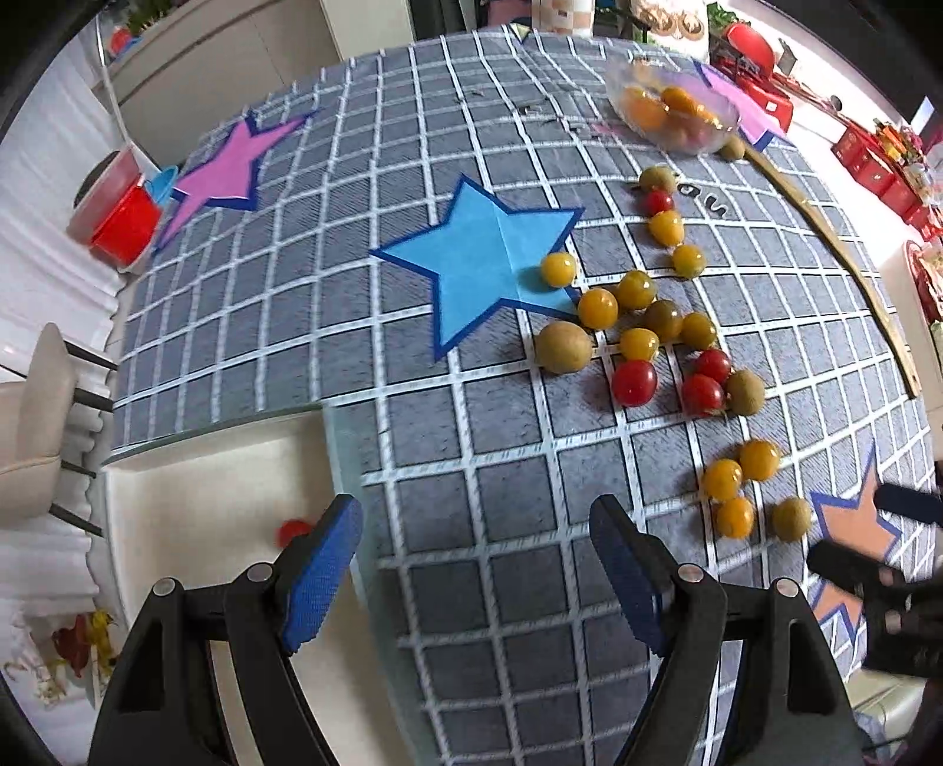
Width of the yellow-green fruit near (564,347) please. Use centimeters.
Best guess: 2.6 cm.
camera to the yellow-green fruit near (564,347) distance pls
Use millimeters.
It's roughly 159 mm from the lens.
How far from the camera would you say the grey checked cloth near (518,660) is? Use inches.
About 5.7 in.
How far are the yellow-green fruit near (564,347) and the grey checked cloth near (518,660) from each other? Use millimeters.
Straight line: 153 mm.
